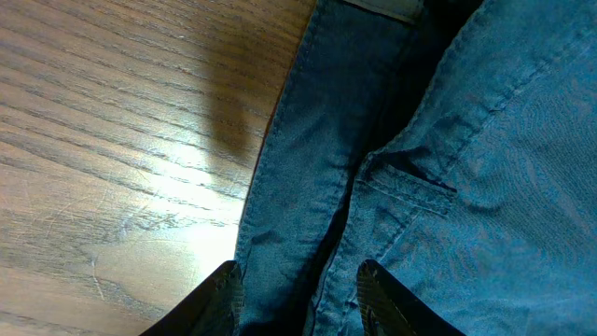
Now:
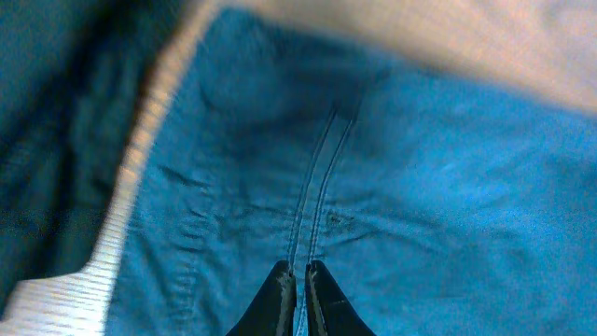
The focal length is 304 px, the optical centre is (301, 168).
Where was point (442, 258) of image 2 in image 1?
out of view
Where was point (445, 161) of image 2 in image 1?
out of view
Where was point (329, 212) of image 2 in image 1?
out of view
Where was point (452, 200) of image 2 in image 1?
out of view
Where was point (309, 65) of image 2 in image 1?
out of view
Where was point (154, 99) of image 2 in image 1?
out of view
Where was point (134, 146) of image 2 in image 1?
out of view
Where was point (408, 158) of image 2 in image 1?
out of view
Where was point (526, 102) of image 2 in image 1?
out of view
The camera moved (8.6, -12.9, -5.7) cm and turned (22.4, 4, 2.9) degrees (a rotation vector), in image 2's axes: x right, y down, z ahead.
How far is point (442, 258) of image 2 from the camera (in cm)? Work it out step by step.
In image 1: out of view, so can't triangulate
Estimated depth: about 23.2 cm
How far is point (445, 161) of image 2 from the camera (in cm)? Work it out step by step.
In image 1: out of view, so can't triangulate
Estimated depth: about 23.3 cm
